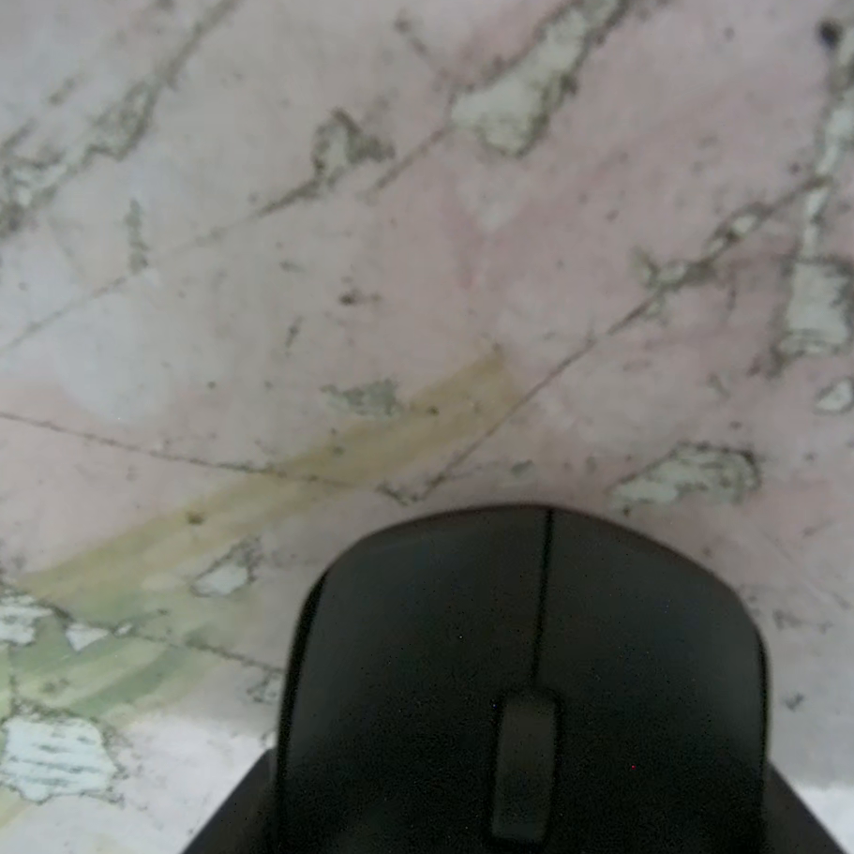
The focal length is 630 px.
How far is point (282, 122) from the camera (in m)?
0.066
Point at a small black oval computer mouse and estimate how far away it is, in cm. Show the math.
Pixel: (470, 771)
Endpoints: (279, 747), (765, 747)
Size in the image = 765 − 279 = 486 px
True size ≈ 5.9 cm
Depth = focal length × true size ÷ size in the image = 630 × 5.9 ÷ 486 = 7.6 cm
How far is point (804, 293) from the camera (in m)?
0.068
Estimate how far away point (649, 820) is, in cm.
7.2
